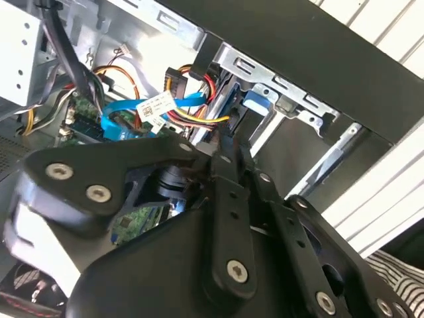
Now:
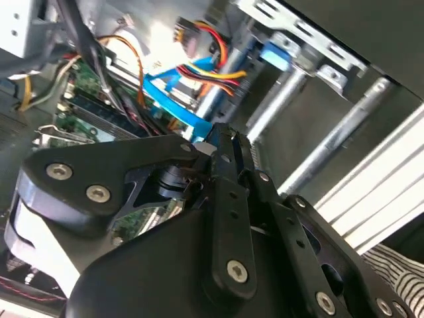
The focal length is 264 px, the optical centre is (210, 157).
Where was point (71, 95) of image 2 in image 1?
[71, 121]
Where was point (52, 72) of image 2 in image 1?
[53, 99]
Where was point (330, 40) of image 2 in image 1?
[304, 92]
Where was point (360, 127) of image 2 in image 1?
[337, 166]
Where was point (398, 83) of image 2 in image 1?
[368, 129]
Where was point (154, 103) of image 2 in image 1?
[151, 129]
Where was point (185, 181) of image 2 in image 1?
moved
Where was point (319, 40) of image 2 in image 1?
[295, 92]
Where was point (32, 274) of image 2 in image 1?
[38, 290]
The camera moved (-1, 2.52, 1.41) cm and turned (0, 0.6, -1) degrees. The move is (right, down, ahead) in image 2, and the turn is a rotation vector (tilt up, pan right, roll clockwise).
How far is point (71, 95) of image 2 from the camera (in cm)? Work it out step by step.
Same point in image 1: (71, 121)
Lens distortion: small
With the camera's turn undone = (71, 121) rotated by (0, -0.6, 1) degrees = (68, 118)
Parallax in y = 118 - 95 = 23 px
Pixels from centre = 118 - 157 = -39 px
Depth = (focal length * move down - pixels from centre * move ahead) / parallax = (264 * 2.52 - (-39) * 1.41) / 23 = (665.28 - (-54.99)) / 23 = 720.27 / 23 = 31.3 cm
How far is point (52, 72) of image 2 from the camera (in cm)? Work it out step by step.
Same point in image 1: (53, 99)
Lens distortion: small
With the camera's turn undone = (53, 99) rotated by (0, -0.6, 1) degrees = (50, 96)
Parallax in y = 96 - 72 = 24 px
Pixels from centre = 96 - 157 = -61 px
Depth = (focal length * move down - pixels from centre * move ahead) / parallax = (264 * 2.52 - (-61) * 1.41) / 24 = (665.28 - (-86.01)) / 24 = 751.29 / 24 = 31.3 cm
